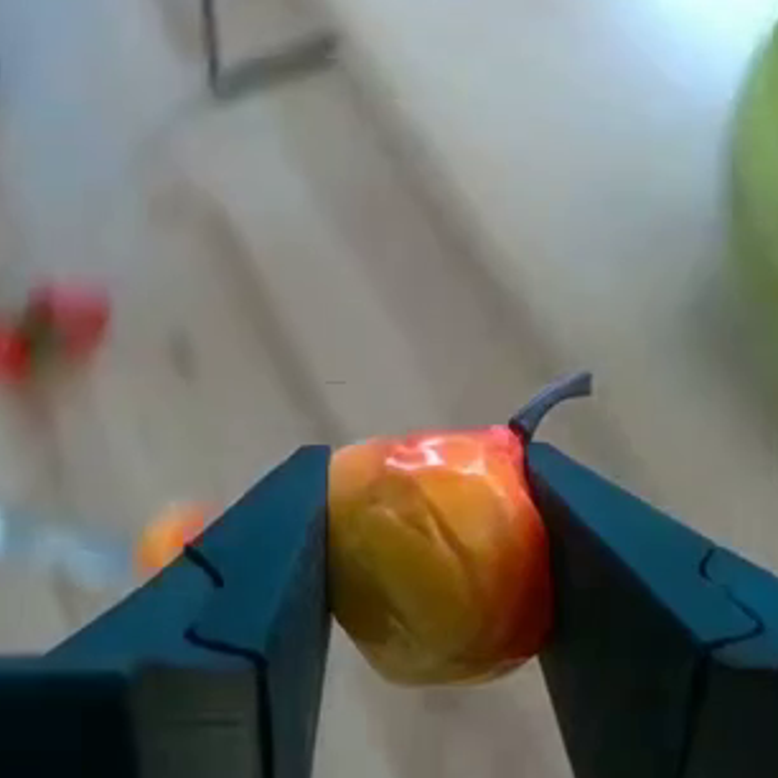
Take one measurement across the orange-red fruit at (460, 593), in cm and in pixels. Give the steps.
Physical span: about 2.7 cm
Edges: (460, 430), (460, 682)
Span in the image = 682 - 430 = 252 px
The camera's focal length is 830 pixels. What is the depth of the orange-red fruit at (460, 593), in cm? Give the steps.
Distance = focal length * physical span / span in the image = 830 * 2.7 / 252 = 8.9 cm
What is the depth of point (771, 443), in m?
0.216
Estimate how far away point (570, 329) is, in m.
0.227
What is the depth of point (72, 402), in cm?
36.1
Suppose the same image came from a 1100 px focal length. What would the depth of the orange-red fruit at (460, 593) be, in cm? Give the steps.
Distance = focal length * physical span / span in the image = 1100 * 2.7 / 252 = 11.8 cm
